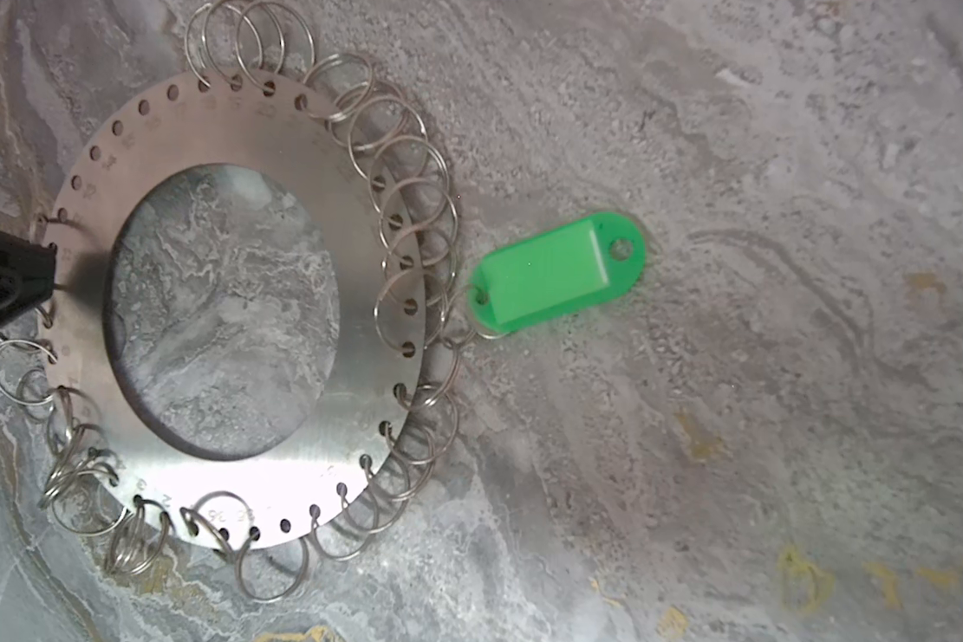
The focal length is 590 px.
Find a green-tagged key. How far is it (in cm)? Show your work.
Location: (575, 265)
Edges: (471, 305), (643, 241)
Span in pixels = sqrt((643 - 471)^2 + (305 - 241)^2) = 184 px
True span ≈ 4.9 cm
Distance = focal length * true span / span in pixels = 590 * 4.9 / 184 = 15.7 cm
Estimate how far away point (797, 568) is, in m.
0.151
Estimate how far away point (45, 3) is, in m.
0.200
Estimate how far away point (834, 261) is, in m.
0.146
